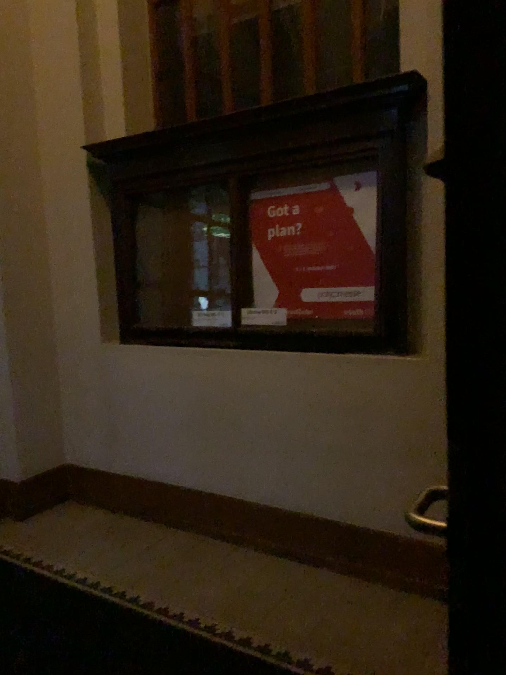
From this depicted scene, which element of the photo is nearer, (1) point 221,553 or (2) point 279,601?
(2) point 279,601

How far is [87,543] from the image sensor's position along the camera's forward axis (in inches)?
110

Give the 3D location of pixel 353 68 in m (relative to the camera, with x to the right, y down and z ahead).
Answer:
(0.48, -1.23, 2.63)

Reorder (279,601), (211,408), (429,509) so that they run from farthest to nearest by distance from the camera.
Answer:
1. (211,408)
2. (279,601)
3. (429,509)

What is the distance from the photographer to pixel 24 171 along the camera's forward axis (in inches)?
123

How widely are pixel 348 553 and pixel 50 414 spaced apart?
6.35 ft

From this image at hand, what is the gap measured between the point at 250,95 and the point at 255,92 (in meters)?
0.04

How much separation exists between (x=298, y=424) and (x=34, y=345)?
65.1 inches

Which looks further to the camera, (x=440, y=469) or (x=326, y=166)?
(x=326, y=166)

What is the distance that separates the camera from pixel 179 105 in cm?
324

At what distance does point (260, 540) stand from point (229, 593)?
0.41m

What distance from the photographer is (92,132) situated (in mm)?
3094

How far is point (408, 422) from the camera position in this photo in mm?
2268

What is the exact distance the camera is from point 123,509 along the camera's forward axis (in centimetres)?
317

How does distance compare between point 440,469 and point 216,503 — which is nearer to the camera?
point 440,469

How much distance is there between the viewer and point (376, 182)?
233 centimetres

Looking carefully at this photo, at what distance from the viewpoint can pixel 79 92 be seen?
309 centimetres

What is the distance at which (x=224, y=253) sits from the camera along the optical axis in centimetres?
282

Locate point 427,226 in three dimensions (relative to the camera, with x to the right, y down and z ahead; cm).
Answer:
(73, -43, 233)

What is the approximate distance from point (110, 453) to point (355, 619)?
173cm

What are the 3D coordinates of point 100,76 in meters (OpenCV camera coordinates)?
(-0.83, -1.39, 3.06)

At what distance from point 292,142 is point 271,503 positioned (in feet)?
5.51

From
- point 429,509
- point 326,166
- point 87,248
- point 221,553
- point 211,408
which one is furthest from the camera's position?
point 87,248
